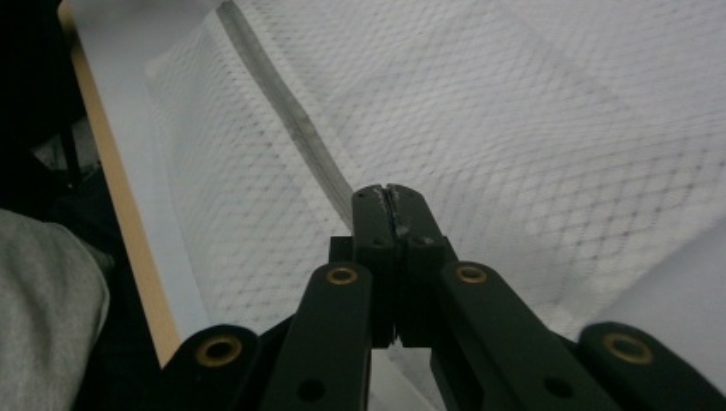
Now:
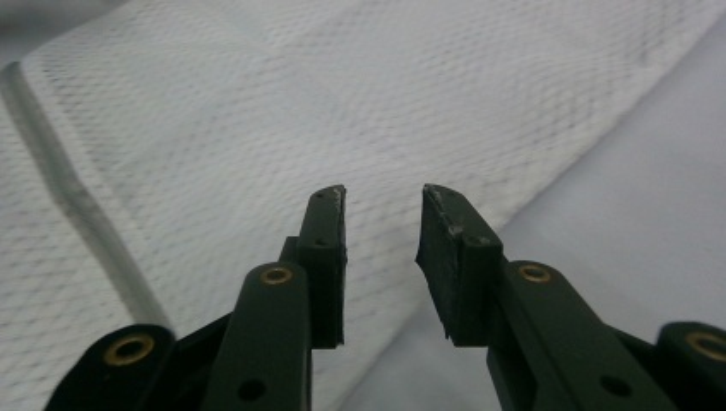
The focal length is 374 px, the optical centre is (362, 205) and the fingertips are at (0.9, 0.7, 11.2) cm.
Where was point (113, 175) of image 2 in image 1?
[328, 106]
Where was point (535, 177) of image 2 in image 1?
out of view
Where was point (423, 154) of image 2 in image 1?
[650, 104]
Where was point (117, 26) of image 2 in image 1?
out of view
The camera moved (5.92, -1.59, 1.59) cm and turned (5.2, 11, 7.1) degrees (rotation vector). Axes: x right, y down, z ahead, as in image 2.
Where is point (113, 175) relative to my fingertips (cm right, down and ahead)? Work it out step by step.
Same point in image 1: (328, 106)
Lens distortion: small
Corrected for the turn = (328, 106) rotated by (-5.2, -11, -7.1) degrees = (245, 148)
Shift in x = 245 − 113 = 132 px
Pixels from centre = 245 − 362 = -117 px
Depth = (focal length × move right − pixels from centre × move ahead) / shift = (374 × 5.92 − (-117) × 1.59) / 132 = (2214.08 − (-186.03)) / 132 = 2400.11 / 132 = 18.2 cm
Right of the camera = (x − centre x) × depth / focal length = (113 − 362) × 18.2 / 374 = -12.1 cm
Down from the camera = (y − centre y) × depth / focal length = (175 − 205) × 18.2 / 374 = -1.5 cm
From the fingertips = (right, down, depth) − fingertips = (-12.1, -1.5, 18.2) − (0.9, 0.7, 11.2) = (-13.0, -2.2, 7.0) cm
Is that point where the fingertips would close? no
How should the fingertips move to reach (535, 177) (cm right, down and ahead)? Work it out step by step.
Same point in image 1: out of view, so can't triangulate
Estimated depth ≈ 15.2 cm
Right of the camera = (x − centre x) × depth / focal length = (535 − 362) × 15.2 / 374 = 7.0 cm
Down from the camera = (y − centre y) × depth / focal length = (177 − 205) × 15.2 / 374 = -1.1 cm
From the fingertips = (right, down, depth) − fingertips = (7.0, -1.1, 15.2) − (0.9, 0.7, 11.2) = (6.1, -1.8, 4.0) cm
Is that point where the fingertips would close? no
